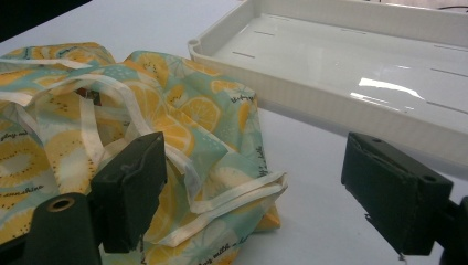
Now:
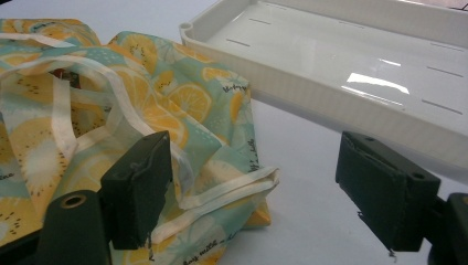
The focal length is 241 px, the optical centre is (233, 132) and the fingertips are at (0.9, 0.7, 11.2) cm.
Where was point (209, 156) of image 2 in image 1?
[215, 161]
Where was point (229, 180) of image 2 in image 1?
[239, 185]
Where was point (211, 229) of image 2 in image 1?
[223, 232]
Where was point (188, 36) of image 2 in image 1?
[196, 52]
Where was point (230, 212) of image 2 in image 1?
[241, 216]
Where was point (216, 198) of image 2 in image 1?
[227, 202]
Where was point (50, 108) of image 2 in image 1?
[78, 122]
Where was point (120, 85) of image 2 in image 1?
[132, 98]
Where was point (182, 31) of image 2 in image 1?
[190, 47]
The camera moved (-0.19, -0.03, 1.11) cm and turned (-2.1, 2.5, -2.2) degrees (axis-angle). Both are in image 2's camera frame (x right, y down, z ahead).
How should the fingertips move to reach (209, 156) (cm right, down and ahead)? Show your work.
Same point in image 1: (215, 161)
Lens distortion: small
Corrected for the turn = (215, 161) rotated by (2.1, -2.5, 2.2) degrees = (204, 151)
Shift in x = 204 - 209 = -5 px, too small to triangulate
Depth: about 15.3 cm
Right of the camera = (x - centre x) * depth / focal length = (209 - 233) * 15.3 / 241 = -1.5 cm
Down from the camera = (y - centre y) * depth / focal length = (156 - 132) * 15.3 / 241 = 1.5 cm
Offset = (right, down, depth) - fingertips = (-1.5, 1.5, 15.3) - (0.9, 0.7, 11.2) = (-2.4, 0.8, 4.1) cm
Would closing now pinch that exact spot? no
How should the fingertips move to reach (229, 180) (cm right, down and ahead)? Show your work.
Same point in image 1: (239, 185)
Lens distortion: small
Corrected for the turn = (239, 185) rotated by (2.1, -2.5, 2.2) degrees = (227, 176)
Shift in y = 176 - 180 = -4 px, too small to triangulate
Depth: about 15.1 cm
Right of the camera = (x - centre x) * depth / focal length = (229 - 233) * 15.1 / 241 = -0.3 cm
Down from the camera = (y - centre y) * depth / focal length = (180 - 132) * 15.1 / 241 = 3.0 cm
Offset = (right, down, depth) - fingertips = (-0.3, 3.0, 15.1) - (0.9, 0.7, 11.2) = (-1.2, 2.3, 3.9) cm
Would closing now pinch that exact spot? no
